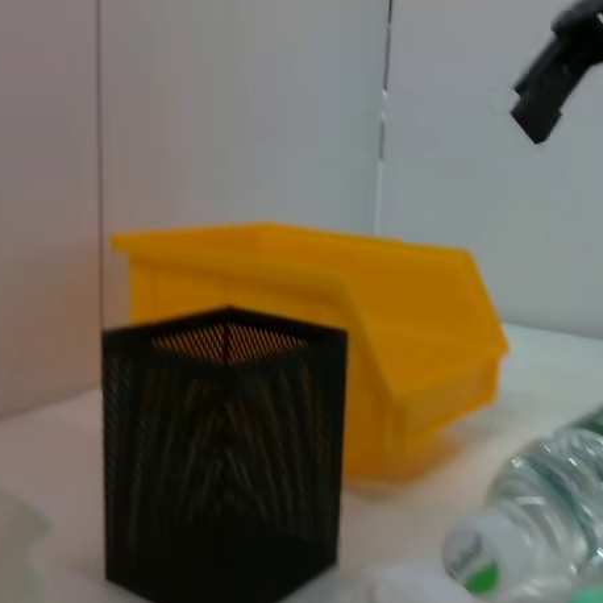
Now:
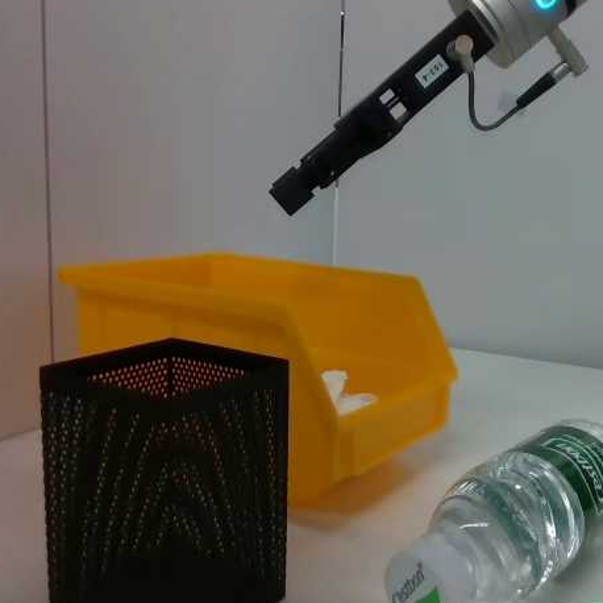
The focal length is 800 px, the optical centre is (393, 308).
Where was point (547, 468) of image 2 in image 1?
out of view
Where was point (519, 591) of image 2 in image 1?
[572, 567]
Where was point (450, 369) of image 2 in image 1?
[501, 344]
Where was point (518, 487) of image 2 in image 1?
[575, 465]
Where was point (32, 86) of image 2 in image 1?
[87, 52]
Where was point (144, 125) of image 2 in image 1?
[196, 93]
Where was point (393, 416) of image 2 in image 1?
[444, 389]
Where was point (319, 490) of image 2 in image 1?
[370, 460]
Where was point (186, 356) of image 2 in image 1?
[242, 324]
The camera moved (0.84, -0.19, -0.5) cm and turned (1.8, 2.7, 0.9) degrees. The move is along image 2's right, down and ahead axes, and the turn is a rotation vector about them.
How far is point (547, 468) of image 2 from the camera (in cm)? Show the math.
In image 1: out of view, so can't triangulate
Depth by eye: about 38.3 cm
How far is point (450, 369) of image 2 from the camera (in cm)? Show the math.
In image 1: (501, 344)
Lens distortion: small
With the camera's turn undone = (501, 344) rotated by (-1.8, -2.7, -0.9) degrees = (464, 368)
Disparity in x = 464 - 450 = 14 px
Pixels from centre = 464 - 393 = 71 px
Depth = (focal length * move right - pixels from centre * move ahead) / disparity = (800 * 0.84 - 71 * (-0.5)) / 14 = (672 - (-35.5)) / 14 = 707.5 / 14 = 50.5 cm
